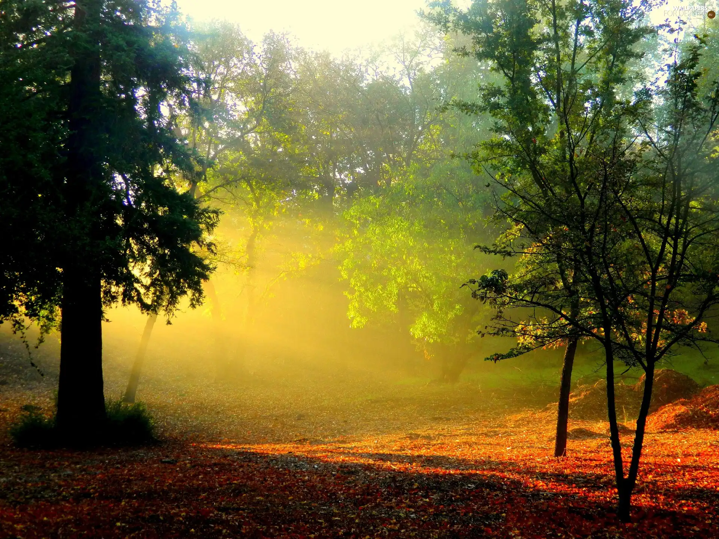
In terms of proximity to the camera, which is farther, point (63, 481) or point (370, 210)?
point (370, 210)

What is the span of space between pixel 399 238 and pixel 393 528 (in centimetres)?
1664

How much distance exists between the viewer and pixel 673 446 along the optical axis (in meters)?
11.4

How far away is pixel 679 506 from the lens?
6.78 meters

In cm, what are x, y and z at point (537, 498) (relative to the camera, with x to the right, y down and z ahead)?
(274, 354, 728)

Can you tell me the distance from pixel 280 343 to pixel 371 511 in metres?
30.8

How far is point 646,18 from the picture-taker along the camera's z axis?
12.4 meters

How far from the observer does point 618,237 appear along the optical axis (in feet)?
20.8

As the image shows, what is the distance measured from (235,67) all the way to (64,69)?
13502 mm

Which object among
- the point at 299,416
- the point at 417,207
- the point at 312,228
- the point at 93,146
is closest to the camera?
the point at 93,146

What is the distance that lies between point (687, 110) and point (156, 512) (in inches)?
356

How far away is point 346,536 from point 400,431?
10.3 meters

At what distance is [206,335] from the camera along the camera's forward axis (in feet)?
121

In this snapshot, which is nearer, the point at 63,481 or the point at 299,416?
the point at 63,481

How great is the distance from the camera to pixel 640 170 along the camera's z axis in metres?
12.2

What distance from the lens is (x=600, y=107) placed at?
960 centimetres

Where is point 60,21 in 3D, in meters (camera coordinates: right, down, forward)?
(-7.05, -5.85, 11.12)

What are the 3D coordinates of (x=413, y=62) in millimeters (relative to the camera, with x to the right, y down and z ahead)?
(3731, -14265, 32531)

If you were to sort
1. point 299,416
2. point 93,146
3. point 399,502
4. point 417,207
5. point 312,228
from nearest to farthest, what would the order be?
point 399,502
point 93,146
point 299,416
point 417,207
point 312,228

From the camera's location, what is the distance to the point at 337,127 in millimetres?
30188

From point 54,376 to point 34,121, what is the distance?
54.3 feet

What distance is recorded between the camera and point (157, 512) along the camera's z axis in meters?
6.21

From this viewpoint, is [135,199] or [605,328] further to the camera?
[135,199]
